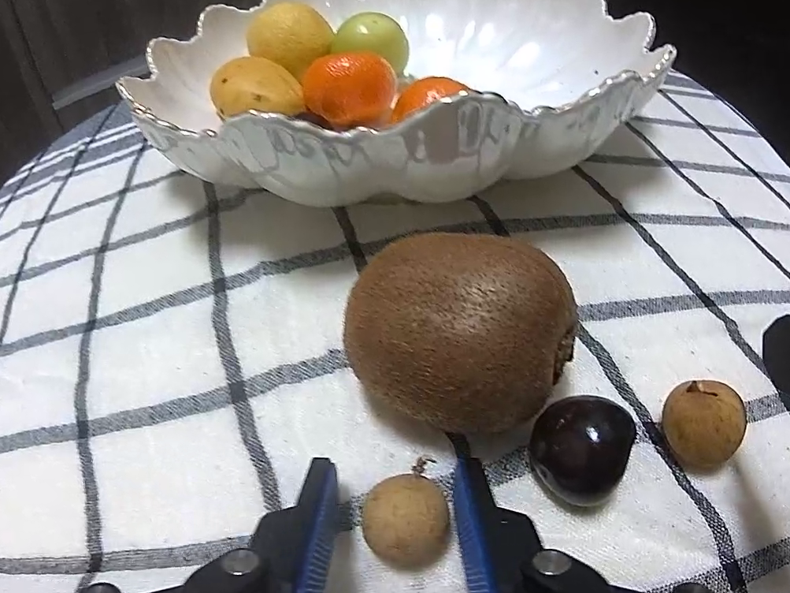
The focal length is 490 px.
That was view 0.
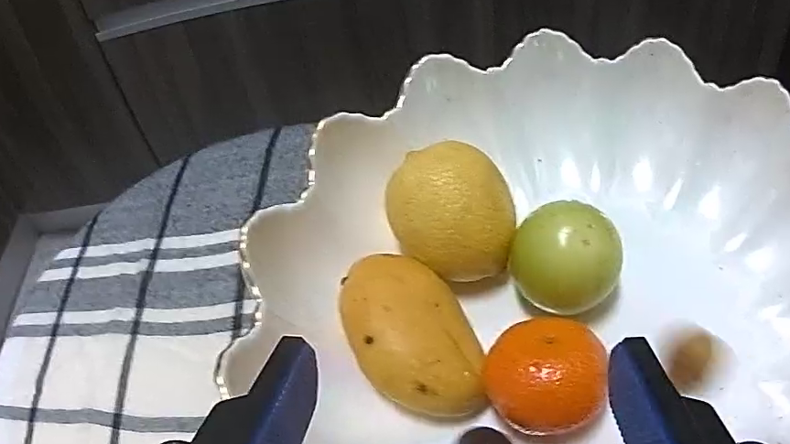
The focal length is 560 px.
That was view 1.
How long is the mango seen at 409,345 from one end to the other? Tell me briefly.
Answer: Roughly 7.4 centimeters.
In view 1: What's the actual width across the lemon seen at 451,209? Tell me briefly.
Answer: My estimate is 5.3 centimeters.
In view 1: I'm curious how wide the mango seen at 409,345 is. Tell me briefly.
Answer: Looks like 4.7 centimeters.
